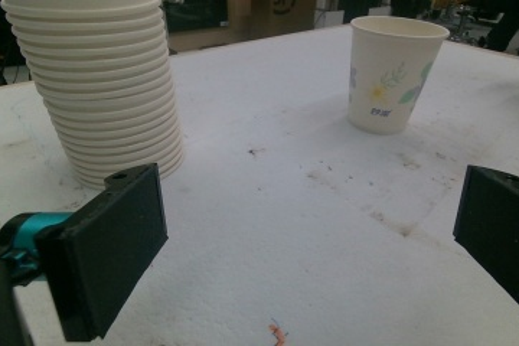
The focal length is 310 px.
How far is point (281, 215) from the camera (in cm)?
17.8
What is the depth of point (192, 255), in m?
0.151
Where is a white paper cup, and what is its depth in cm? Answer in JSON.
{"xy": [397, 42], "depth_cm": 21.5}
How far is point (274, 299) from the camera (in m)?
0.134
